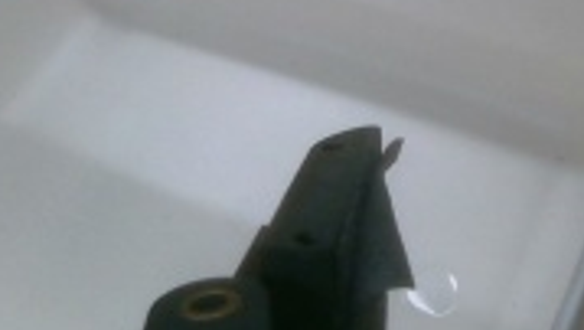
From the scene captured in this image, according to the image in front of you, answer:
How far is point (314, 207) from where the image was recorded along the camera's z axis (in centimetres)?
8.3

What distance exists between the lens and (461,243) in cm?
23.9

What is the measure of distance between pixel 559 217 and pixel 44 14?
0.228 metres

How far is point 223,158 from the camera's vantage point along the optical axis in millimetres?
285

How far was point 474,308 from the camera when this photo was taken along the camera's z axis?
8.97 inches

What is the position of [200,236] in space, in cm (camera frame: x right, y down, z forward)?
(-3.1, 2.6, 26.9)

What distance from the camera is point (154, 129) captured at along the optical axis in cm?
30.2

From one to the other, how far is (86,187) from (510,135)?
16.4 centimetres

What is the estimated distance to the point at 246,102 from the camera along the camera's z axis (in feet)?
0.968

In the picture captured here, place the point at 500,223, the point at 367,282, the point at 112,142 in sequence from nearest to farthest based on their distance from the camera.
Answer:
the point at 367,282 < the point at 500,223 < the point at 112,142

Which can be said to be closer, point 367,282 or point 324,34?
point 367,282

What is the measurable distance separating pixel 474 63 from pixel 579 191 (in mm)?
59

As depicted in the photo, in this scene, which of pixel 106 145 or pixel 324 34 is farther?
pixel 106 145

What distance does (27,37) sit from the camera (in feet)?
1.051

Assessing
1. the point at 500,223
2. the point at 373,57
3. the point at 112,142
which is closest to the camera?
the point at 500,223

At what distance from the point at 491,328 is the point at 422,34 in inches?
4.17

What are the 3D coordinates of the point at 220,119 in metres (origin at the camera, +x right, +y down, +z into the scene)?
(-0.027, -0.018, 0.295)

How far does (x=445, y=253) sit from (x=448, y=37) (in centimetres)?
7.6

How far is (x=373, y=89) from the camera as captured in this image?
273 millimetres

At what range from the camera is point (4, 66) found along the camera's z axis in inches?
12.52

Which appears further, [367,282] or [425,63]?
[425,63]

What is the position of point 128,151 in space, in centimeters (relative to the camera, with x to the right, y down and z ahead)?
(-6.2, -0.5, 29.9)

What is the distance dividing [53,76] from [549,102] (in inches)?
8.22
